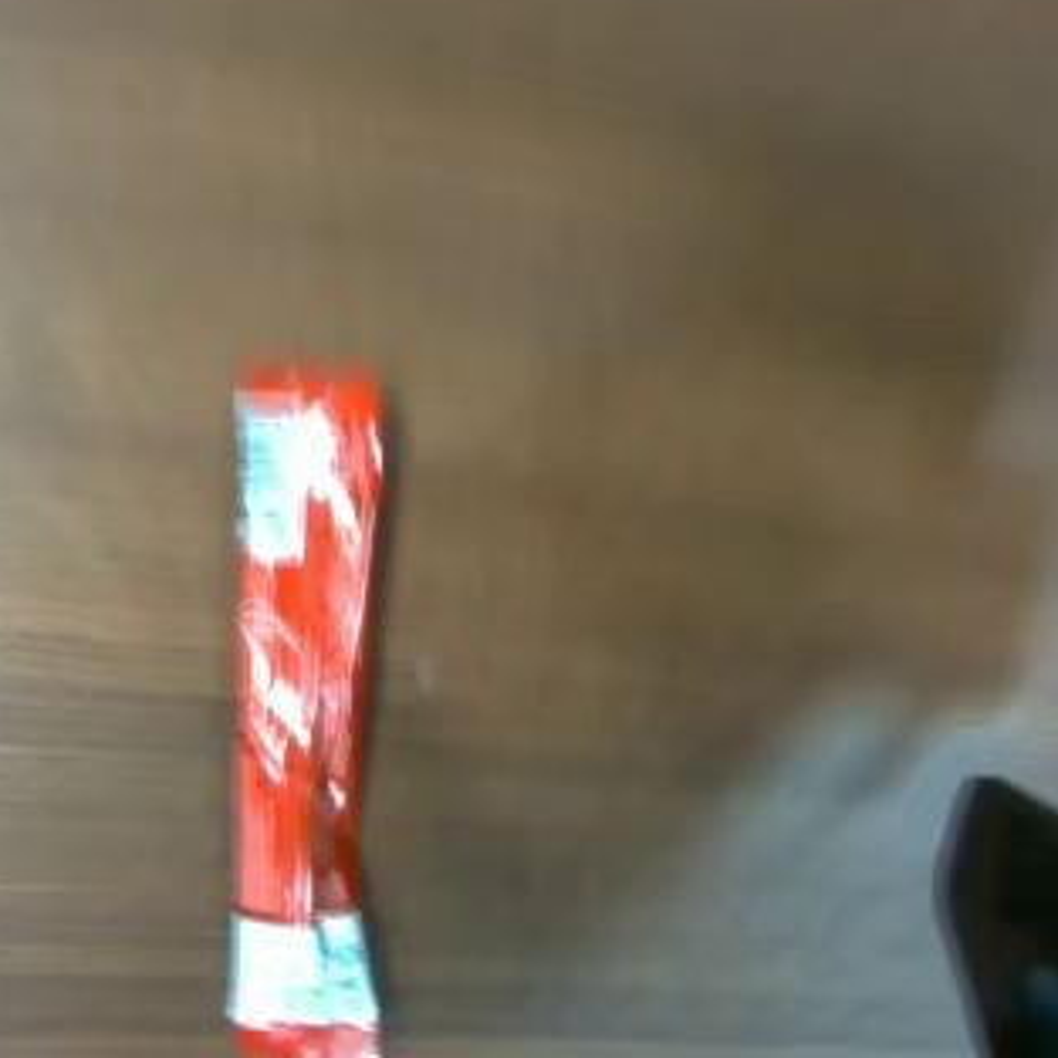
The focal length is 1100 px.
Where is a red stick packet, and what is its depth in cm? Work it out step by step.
Position in the image: (305, 414)
Edges: (236, 711), (361, 712)
Span in the image = sqrt((361 - 236)^2 + (712 - 711)^2) = 125 px
Physical span: about 2.8 cm
Distance from the camera = focal length * physical span / span in the image = 1100 * 2.8 / 125 = 24.6 cm
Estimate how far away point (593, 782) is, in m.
0.269
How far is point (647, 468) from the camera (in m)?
0.276
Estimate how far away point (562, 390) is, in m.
0.272
